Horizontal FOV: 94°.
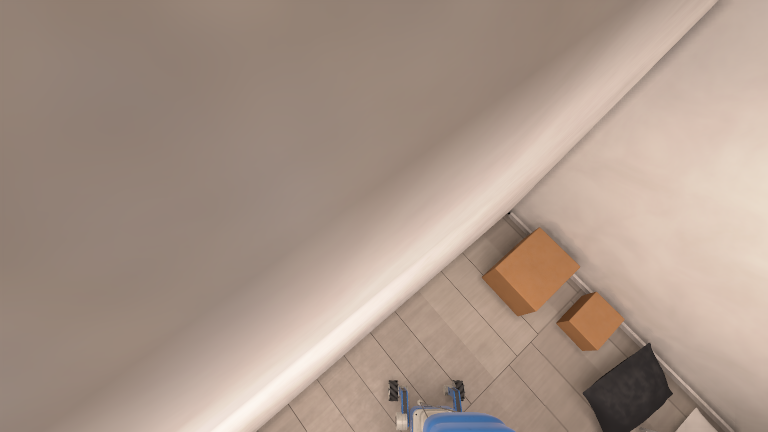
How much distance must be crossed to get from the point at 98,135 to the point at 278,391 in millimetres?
1225

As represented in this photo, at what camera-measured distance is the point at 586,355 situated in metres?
2.45

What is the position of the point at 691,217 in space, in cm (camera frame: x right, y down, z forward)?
(141.7, 0.7, 166.3)

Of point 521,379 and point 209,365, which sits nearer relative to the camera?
point 209,365

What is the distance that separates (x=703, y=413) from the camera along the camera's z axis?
2352mm

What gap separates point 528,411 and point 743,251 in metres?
1.46

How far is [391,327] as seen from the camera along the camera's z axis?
8.024 ft

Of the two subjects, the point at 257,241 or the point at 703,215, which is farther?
the point at 703,215

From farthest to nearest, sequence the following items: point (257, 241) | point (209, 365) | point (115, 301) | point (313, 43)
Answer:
point (209, 365), point (257, 241), point (115, 301), point (313, 43)

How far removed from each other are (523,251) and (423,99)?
233.9cm

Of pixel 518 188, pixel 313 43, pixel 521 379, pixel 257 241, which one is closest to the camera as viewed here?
pixel 313 43

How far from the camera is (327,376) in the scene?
231.4cm

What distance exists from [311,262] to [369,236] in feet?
0.31

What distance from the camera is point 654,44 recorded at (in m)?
0.89

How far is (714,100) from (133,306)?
181.8cm

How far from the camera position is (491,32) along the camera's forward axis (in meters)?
0.23

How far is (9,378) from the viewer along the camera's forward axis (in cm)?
16.6

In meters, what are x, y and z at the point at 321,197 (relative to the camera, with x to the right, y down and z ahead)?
(-0.043, -0.013, 0.247)

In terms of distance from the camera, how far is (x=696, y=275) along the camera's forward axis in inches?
71.98

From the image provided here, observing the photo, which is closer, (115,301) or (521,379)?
(115,301)

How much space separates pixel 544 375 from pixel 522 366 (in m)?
0.15

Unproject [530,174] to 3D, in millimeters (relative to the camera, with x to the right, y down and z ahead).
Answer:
(560, -159, 1379)

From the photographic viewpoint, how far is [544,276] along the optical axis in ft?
7.62
